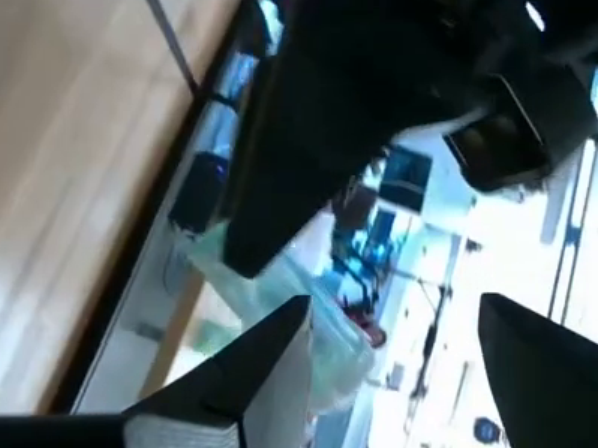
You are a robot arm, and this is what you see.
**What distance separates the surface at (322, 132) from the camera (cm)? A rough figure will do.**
14 cm.

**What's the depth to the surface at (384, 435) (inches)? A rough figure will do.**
125 in.

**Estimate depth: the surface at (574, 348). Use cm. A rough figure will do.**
7 cm.

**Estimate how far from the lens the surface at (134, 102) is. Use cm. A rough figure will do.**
46 cm.

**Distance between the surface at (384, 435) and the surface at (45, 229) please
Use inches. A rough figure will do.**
127 in.

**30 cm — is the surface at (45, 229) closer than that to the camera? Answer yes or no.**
No.

